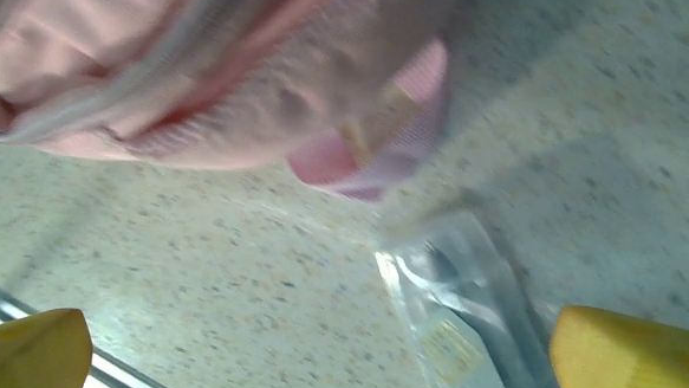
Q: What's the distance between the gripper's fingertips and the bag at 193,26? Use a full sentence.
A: From the end effector fingertips to the bag at 193,26 it is 80 millimetres.
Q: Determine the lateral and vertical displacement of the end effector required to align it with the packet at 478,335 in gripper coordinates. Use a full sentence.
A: The sideways and vertical offset from the gripper's axis to the packet at 478,335 is 58 millimetres right and 58 millimetres down.
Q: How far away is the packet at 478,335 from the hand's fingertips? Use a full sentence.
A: The straight-line distance between the gripper tips and the packet at 478,335 is 98 millimetres.
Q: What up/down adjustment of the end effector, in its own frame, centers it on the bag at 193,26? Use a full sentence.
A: For the arm to point straight at the bag at 193,26, its up/down shift in the gripper frame is 51 millimetres up.
